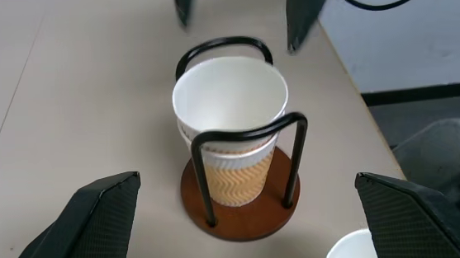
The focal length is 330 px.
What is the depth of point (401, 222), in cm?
7.9
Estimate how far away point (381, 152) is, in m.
0.311
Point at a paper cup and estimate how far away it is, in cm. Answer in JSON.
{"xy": [226, 93], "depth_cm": 24.3}
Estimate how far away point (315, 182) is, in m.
0.298
